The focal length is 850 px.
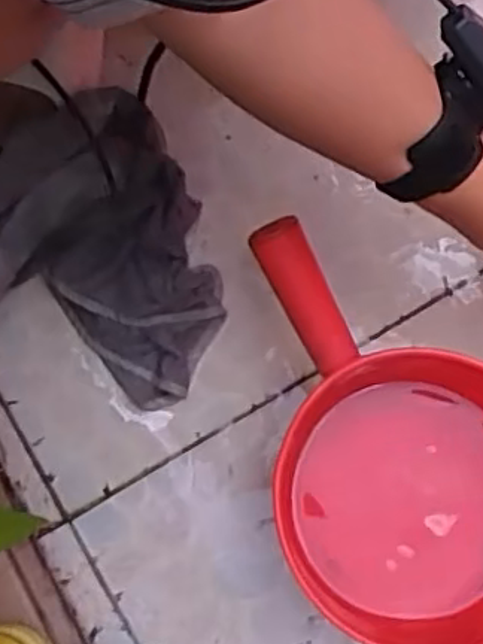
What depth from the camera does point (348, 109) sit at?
16.39 inches

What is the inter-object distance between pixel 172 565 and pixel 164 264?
22.8cm

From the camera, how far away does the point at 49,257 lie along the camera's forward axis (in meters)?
0.65

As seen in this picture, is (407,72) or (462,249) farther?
(462,249)

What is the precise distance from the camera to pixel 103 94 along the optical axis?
2.208 feet

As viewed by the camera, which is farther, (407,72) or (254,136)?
(254,136)

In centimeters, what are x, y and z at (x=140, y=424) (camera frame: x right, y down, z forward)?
(-7.6, 7.8, 65.6)

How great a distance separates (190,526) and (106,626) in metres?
0.09

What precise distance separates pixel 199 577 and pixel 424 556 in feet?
0.59

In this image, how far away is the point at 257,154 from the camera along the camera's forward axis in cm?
69.8

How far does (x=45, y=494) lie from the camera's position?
2.149ft

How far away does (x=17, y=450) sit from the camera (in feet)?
2.16

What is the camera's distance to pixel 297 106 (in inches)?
16.43

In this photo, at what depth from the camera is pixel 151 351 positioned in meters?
0.66

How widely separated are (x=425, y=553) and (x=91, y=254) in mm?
354

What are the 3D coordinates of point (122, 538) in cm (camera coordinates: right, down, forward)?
(-8.8, 16.3, 64.8)

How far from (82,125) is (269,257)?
0.19 metres

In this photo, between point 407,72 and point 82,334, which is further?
point 82,334

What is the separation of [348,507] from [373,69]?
1.253 ft

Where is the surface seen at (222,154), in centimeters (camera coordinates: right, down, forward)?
(-1.5, -13.8, 69.7)

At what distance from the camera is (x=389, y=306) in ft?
2.21
